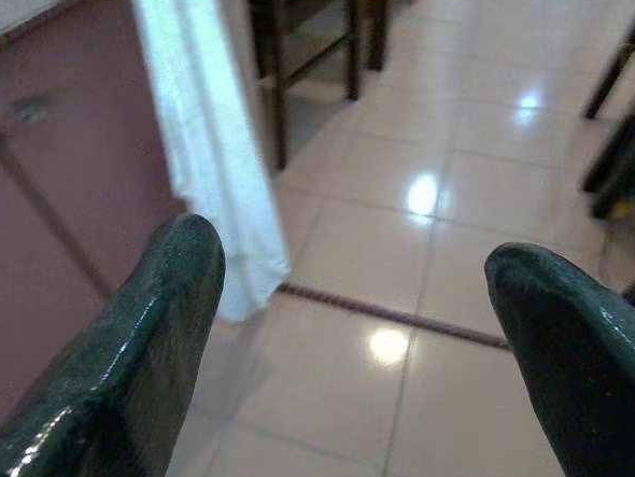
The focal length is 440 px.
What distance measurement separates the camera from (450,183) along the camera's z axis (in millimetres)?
1144

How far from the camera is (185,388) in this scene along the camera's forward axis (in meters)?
0.08

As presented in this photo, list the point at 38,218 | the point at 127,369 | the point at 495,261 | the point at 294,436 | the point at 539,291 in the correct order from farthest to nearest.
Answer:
the point at 294,436 → the point at 38,218 → the point at 495,261 → the point at 539,291 → the point at 127,369

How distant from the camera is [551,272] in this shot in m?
0.08

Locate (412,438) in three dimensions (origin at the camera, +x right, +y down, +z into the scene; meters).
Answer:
(0.170, 0.358, 0.778)

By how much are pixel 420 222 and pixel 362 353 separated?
0.37 metres

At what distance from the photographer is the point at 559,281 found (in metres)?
0.08

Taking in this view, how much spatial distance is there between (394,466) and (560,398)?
78.0 centimetres

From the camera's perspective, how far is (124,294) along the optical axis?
71mm

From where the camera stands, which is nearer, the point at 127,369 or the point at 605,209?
the point at 127,369

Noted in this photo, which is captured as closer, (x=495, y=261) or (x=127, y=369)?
(x=127, y=369)

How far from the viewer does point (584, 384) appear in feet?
0.22

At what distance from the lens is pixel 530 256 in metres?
0.09

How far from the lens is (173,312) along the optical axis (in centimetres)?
7.0

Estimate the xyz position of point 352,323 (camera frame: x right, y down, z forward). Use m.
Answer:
(0.072, 0.176, 0.906)

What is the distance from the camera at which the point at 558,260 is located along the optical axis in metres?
0.09

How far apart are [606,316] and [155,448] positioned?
7.3 centimetres

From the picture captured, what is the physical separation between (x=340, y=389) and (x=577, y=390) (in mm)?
808

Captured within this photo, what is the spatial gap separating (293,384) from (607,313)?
0.82 metres

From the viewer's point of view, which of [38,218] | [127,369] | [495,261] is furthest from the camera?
[38,218]

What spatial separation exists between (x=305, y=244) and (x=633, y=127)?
0.79 m

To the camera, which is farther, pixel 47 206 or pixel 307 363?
pixel 307 363

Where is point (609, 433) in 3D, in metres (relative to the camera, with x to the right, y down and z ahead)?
(0.042, 0.028, 0.062)
